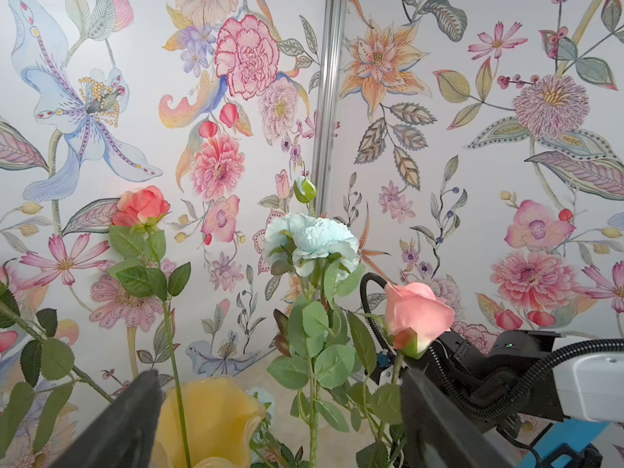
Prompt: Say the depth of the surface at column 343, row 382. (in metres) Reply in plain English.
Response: The surface at column 343, row 382 has a depth from the camera of 0.290 metres.

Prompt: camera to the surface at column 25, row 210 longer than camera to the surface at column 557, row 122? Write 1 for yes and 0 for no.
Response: 0

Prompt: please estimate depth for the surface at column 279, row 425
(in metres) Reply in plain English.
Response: Seen from the camera, the surface at column 279, row 425 lies at a depth of 0.673 metres.

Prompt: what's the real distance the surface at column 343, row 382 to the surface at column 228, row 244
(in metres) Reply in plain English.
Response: The vector from the surface at column 343, row 382 to the surface at column 228, row 244 has a length of 0.449 metres.

